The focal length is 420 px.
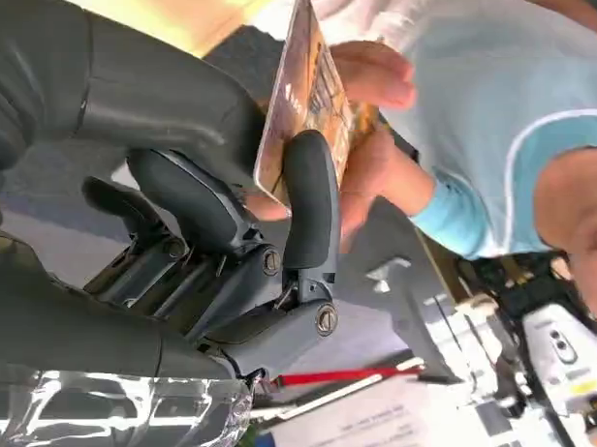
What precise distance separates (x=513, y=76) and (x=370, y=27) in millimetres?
260

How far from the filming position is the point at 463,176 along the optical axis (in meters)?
0.657

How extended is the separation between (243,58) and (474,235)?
108.7cm

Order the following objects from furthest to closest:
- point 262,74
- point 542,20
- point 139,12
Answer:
1. point 262,74
2. point 542,20
3. point 139,12

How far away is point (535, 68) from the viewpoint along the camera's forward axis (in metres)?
0.598

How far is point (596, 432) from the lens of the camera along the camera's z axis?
4.465ft

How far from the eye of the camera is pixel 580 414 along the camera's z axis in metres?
1.499

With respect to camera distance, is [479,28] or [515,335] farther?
[515,335]

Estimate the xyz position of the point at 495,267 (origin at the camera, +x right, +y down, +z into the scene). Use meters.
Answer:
(0.881, 0.198, 1.874)

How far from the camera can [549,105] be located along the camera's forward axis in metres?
0.579

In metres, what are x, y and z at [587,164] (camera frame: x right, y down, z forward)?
(0.380, -0.077, 0.550)

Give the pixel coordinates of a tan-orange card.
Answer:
(306, 82)

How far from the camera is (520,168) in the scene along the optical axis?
598mm

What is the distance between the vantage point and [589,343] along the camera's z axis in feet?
4.991

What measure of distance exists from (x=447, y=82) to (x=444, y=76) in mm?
14

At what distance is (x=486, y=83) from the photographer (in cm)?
63.2

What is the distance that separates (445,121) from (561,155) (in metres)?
0.177

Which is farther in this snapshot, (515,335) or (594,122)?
(515,335)
